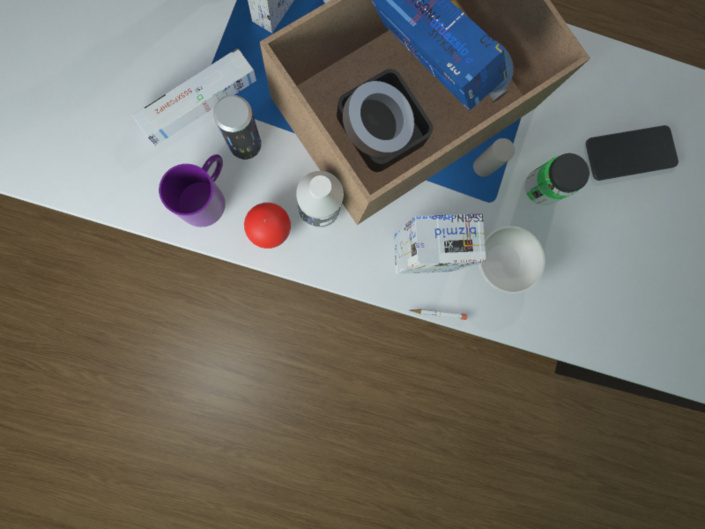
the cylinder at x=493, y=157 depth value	0.746 m
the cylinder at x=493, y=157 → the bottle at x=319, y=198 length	0.284 m
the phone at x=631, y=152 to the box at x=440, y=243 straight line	0.459 m
